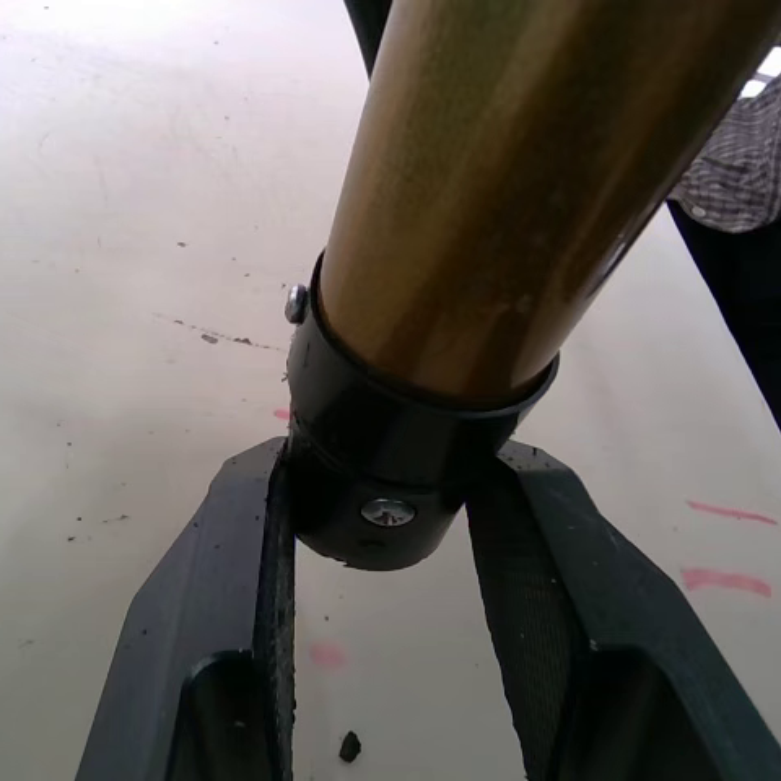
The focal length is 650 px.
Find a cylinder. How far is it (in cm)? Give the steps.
Pixel: (534, 223)
Opposite edges: (380, 42), (644, 225)
Span in pixels = sqrt((644 - 380)^2 + (225 - 42)^2) = 321 px
Actual span: about 3.0 cm
Distance = focal length * actual span / span in pixels = 650 * 3.0 / 321 = 6.1 cm
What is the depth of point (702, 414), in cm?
16.5
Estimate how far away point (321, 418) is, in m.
0.08
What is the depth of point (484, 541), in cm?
8.5
